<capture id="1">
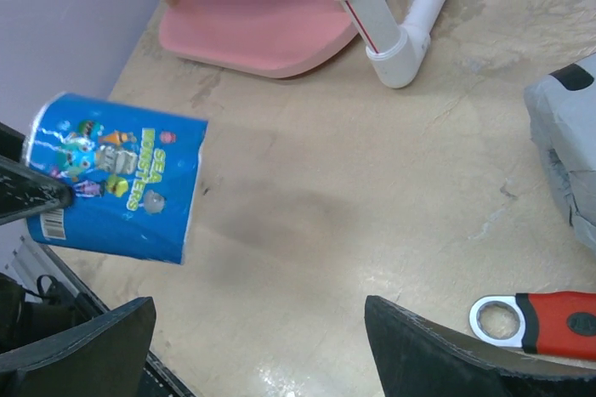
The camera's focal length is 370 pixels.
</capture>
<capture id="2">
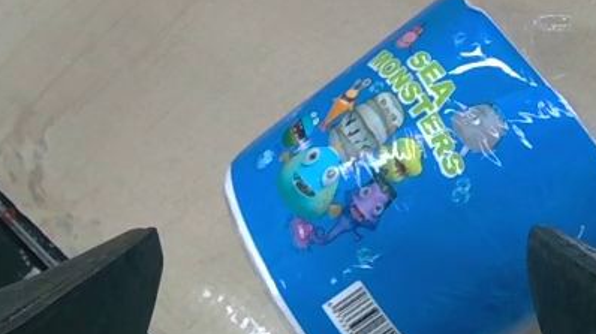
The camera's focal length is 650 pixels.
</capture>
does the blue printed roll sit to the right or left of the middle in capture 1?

Left.

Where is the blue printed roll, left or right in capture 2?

Right.

